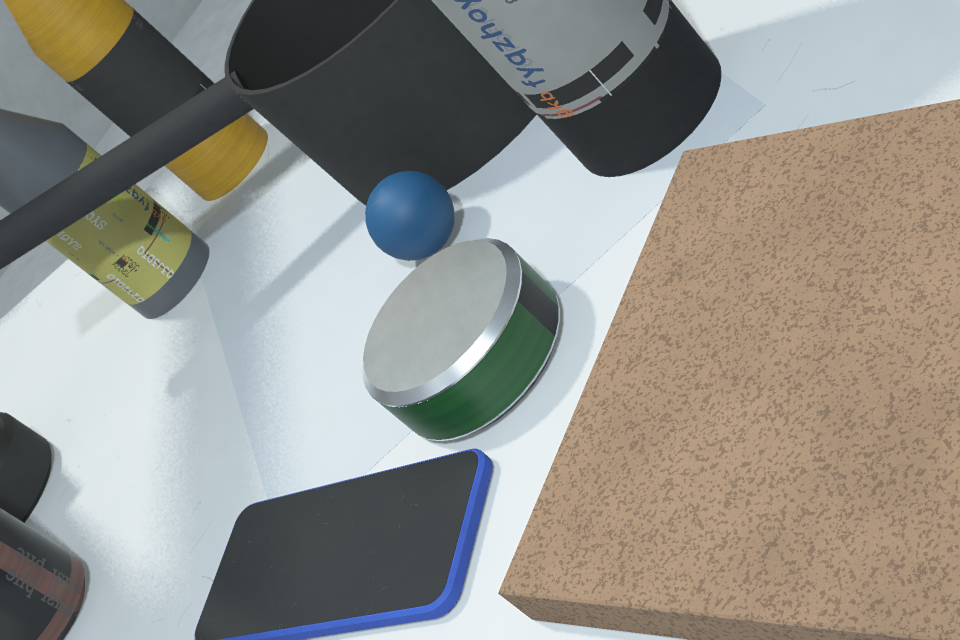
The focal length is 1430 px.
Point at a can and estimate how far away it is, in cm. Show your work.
Pixel: (461, 339)
Opposite edges: (390, 411), (532, 269)
Span in the image = √((532 - 390)² + (411 - 269)²) = 201 px
Actual span ≈ 8.2 cm
Distance from the camera = focal length × actual span / span in the image = 1430 × 8.2 / 201 = 58.3 cm
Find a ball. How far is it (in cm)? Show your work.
Pixel: (409, 215)
Opposite edges: (365, 216), (454, 216)
Span in the image = 454 - 365 = 89 px
Actual span ≈ 4.2 cm
Distance from the camera = focal length × actual span / span in the image = 1430 × 4.2 / 89 = 67.5 cm
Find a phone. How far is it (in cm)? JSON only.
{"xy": [350, 553], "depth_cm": 57.8}
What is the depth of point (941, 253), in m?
0.449
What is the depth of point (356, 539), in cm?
58.1
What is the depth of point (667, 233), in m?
0.547
